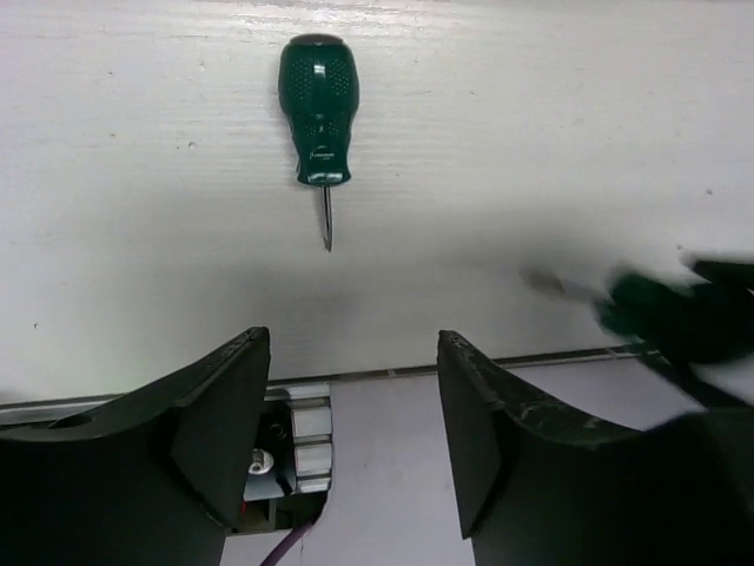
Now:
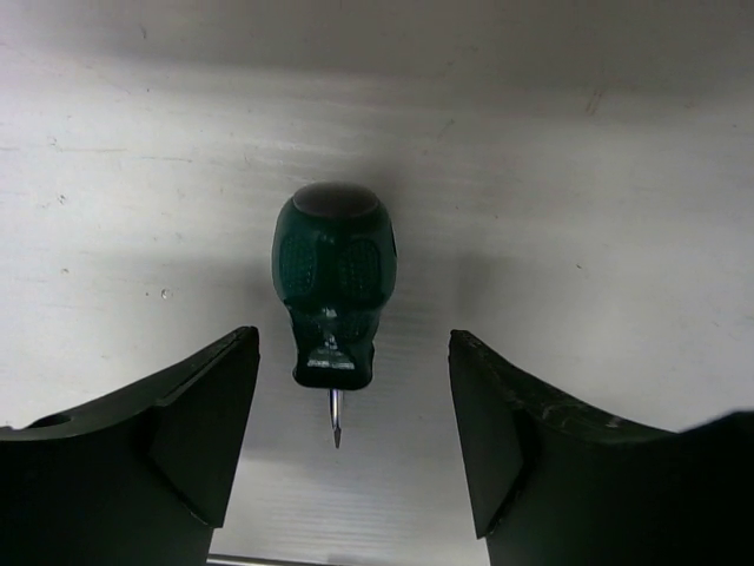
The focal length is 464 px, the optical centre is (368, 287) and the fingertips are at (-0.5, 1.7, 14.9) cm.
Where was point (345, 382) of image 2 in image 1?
[334, 176]
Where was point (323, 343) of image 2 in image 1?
[316, 144]
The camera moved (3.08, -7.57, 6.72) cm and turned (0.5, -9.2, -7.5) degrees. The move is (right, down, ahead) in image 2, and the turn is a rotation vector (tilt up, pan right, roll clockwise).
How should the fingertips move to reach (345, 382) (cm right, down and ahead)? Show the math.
Same point in image 1: (334, 176)
Lens distortion: small
With the camera's turn undone = (334, 176) rotated by (-0.5, 9.2, 7.5) degrees = (423, 181)
Parallax in y = 181 − 382 = -201 px
Pixels from centre = 181 − 287 = -106 px
Depth = (focal length × move down − pixels from centre × move ahead) ÷ parallax = (464 × (-7.57) − (-106) × 6.72) ÷ (-201) = (-3512.48 − (-712.32)) ÷ (-201) = -2800.16 ÷ (-201) = 13.9 cm
Right of the camera = (x − centre x) × depth ÷ focal length = (345 − 368) × 13.9 ÷ 464 = -0.7 cm
Down from the camera = (y − centre y) × depth ÷ focal length = (382 − 287) × 13.9 ÷ 464 = 2.8 cm
From the fingertips = (right, down, depth) − fingertips = (-0.7, 2.8, 13.9) − (-0.5, 1.7, 14.9) = (-0.2, 1.1, -1.0) cm
If I closed now, would that point be between the fingertips? yes
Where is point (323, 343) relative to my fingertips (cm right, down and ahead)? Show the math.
Same point in image 1: (316, 144)
Lens distortion: small
With the camera's turn undone = (316, 144) rotated by (-0.5, 9.2, 7.5) degrees = (409, 148)
Parallax in y = 148 − 343 = -195 px
Pixels from centre = 148 − 287 = -139 px
Depth = (focal length × move down − pixels from centre × move ahead) ÷ parallax = (464 × (-7.57) − (-139) × 6.72) ÷ (-195) = (-3512.48 − (-934.08)) ÷ (-195) = -2578.4 ÷ (-195) = 13.2 cm
Right of the camera = (x − centre x) × depth ÷ focal length = (323 − 368) × 13.2 ÷ 464 = -1.3 cm
Down from the camera = (y − centre y) × depth ÷ focal length = (343 − 287) × 13.2 ÷ 464 = 1.6 cm
From the fingertips = (right, down, depth) − fingertips = (-1.3, 1.6, 13.2) − (-0.5, 1.7, 14.9) = (-0.8, -0.1, -1.7) cm
If I closed now, would that point be between the fingertips? maybe
